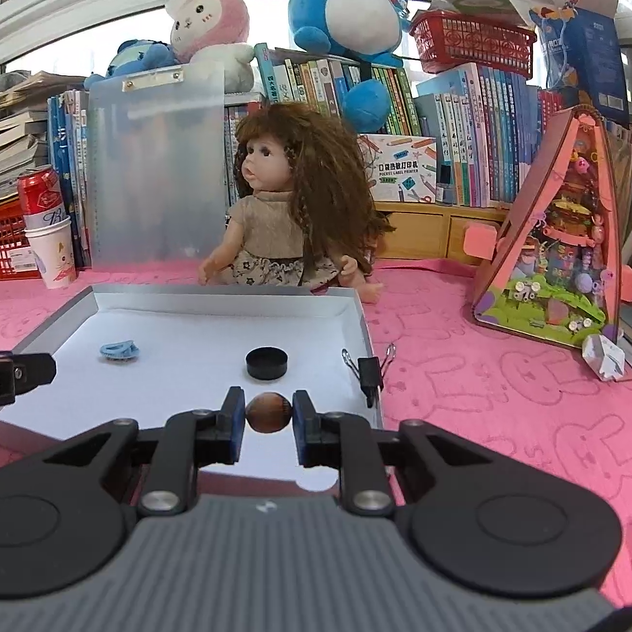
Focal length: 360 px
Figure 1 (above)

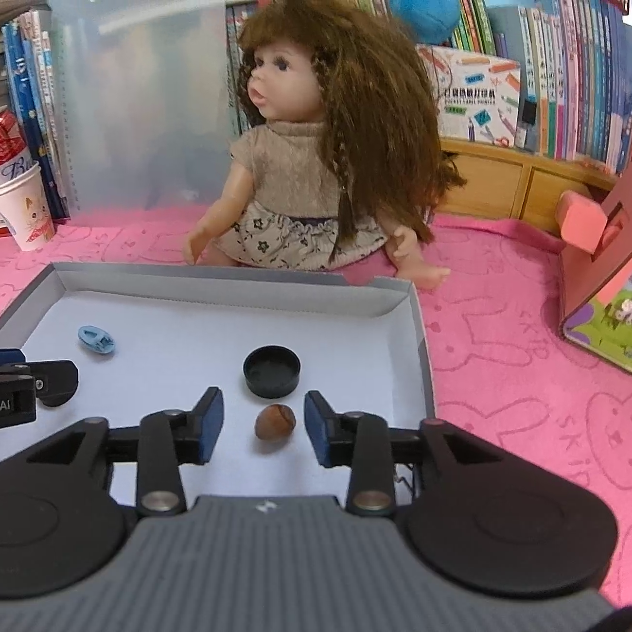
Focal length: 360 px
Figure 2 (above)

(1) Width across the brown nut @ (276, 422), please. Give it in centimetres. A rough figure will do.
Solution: 2
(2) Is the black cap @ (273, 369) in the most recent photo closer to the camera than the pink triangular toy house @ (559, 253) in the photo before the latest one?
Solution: yes
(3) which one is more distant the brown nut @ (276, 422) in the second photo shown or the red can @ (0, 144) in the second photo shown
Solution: red can
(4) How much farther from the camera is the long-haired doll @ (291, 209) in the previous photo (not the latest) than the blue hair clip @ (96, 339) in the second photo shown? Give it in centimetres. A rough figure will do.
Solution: 17
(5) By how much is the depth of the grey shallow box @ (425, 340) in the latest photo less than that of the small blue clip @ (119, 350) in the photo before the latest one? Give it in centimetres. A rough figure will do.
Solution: 12
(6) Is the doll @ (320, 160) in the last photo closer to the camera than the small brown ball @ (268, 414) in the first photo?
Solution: no
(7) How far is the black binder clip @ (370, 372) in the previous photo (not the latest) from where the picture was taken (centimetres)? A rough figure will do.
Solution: 24
